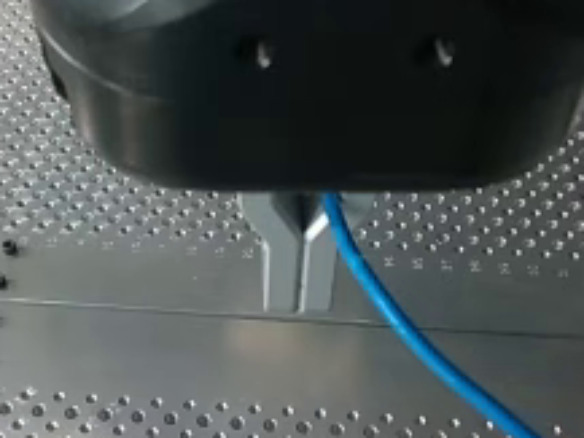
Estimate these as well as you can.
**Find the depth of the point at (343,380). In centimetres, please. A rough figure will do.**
The point at (343,380) has a depth from the camera of 51 centimetres.

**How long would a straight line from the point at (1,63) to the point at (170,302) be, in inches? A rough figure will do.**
The estimated distance from the point at (170,302) to the point at (1,63) is 12 inches.

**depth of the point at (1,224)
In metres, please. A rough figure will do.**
The point at (1,224) appears at a camera distance of 0.58 metres.

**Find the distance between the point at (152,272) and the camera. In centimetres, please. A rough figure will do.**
The distance between the lens and the point at (152,272) is 56 centimetres.

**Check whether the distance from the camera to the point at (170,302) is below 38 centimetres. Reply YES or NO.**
NO

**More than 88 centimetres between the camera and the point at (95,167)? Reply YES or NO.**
NO

